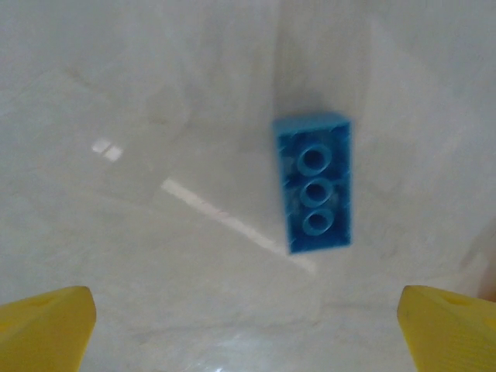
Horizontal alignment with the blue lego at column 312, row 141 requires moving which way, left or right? The side of the gripper that the blue lego at column 312, row 141 is on is the right.
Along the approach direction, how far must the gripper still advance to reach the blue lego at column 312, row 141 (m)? The blue lego at column 312, row 141 lies ahead of the gripper tips, along the gripper axis, by 0.057 m.
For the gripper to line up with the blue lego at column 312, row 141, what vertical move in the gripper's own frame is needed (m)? In the tool frame, the up-or-down offset from the tool line to the blue lego at column 312, row 141 is 0.033 m up.
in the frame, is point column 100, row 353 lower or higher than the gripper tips In the frame, point column 100, row 353 appears lower than the gripper tips.
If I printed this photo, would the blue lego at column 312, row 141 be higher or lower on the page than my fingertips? The blue lego at column 312, row 141 is higher in the photo.
